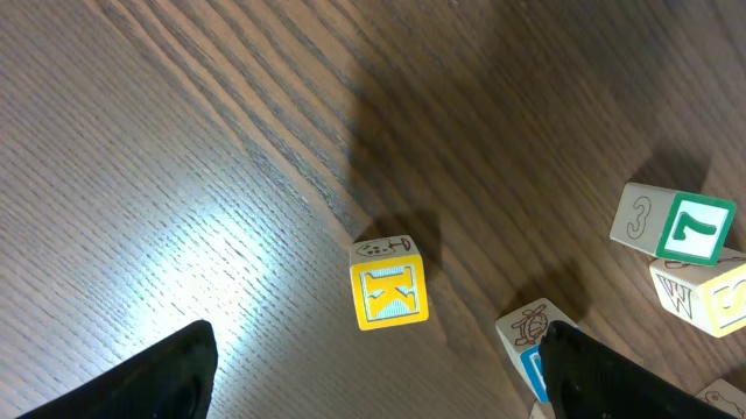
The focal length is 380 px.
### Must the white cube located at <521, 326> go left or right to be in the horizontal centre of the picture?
left

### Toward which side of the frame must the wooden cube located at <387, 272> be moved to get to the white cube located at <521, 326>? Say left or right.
right

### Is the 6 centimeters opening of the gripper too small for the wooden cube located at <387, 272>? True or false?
false

